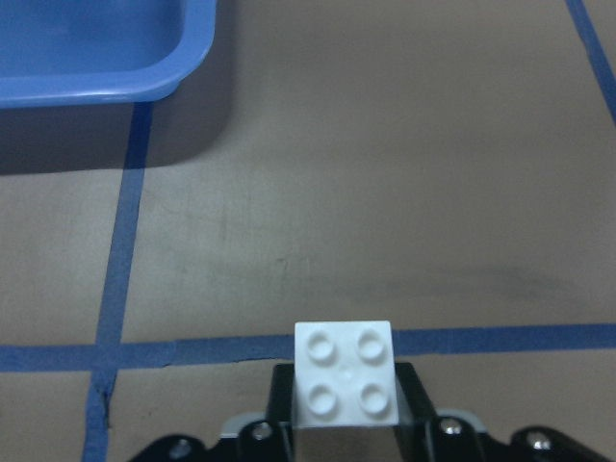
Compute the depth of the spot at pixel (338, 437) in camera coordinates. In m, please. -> ~0.163 meters
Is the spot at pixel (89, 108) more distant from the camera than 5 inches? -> yes
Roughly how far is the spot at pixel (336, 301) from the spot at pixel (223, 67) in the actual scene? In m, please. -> ~0.139 meters
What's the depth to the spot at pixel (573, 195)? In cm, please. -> ~20.3 centimeters
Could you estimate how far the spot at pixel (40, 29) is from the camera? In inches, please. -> ~9.7 inches
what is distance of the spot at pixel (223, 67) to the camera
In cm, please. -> ~23.6 centimeters
